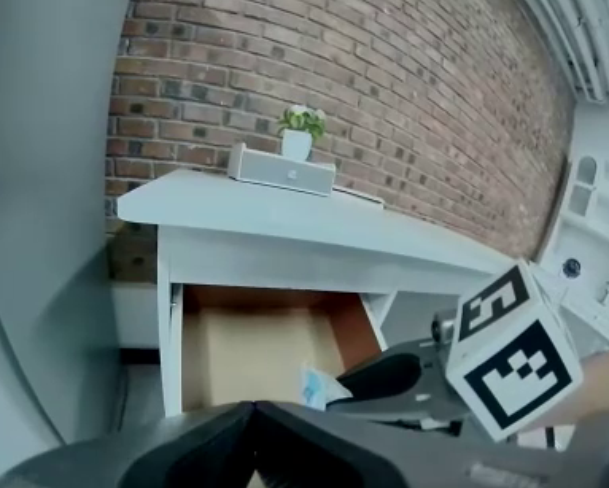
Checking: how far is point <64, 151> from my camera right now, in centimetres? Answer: 26.3 centimetres.
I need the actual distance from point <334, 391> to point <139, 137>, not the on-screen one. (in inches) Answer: 29.0 inches.
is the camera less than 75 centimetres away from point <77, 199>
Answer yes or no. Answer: Yes.
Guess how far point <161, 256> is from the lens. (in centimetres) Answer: 20.1 centimetres.
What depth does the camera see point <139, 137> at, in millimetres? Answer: 546 millimetres.
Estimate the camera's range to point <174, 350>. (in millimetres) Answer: 205 millimetres.
